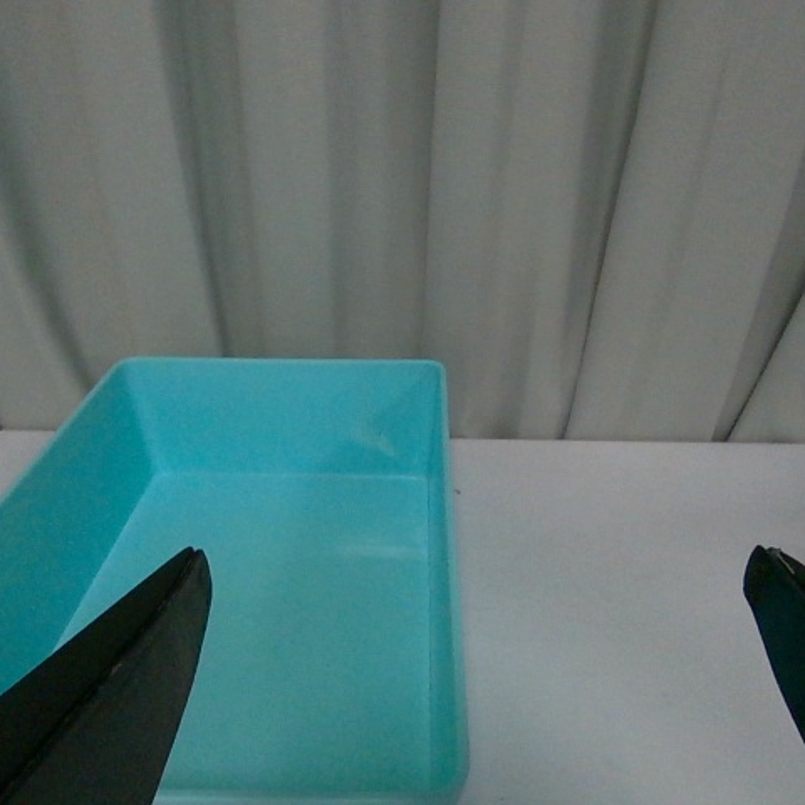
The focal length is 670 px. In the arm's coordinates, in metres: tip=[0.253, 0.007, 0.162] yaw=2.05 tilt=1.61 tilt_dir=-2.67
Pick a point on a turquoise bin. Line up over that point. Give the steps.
Turquoise bin: pixel (451, 554)
Spot straight below the gripper: below the image
Gap right in the image ≈ 0.016 m
Gap up in the image ≈ 0.169 m
Image right, in the arm's axes = (cos(yaw), sin(yaw)) = (cos(2.05), sin(2.05)) = (-0.461, 0.887)
Image up, in the arm's axes = (-sin(yaw), cos(yaw)) = (-0.887, -0.461)
Move = gap right × image right + gap up × image up = 0.016 × (-0.461, 0.887) + 0.169 × (-0.887, -0.461) = (-0.157, -0.064) m
Target = tip + move = (0.253, 0.007) + (-0.157, -0.064) = (0.096, -0.057) m
Length of the move = √((-0.157)² + (-0.064)²) = 0.170 m
Lined up already (within 0.02 m)? 0.170 ≥ 0.02, so no
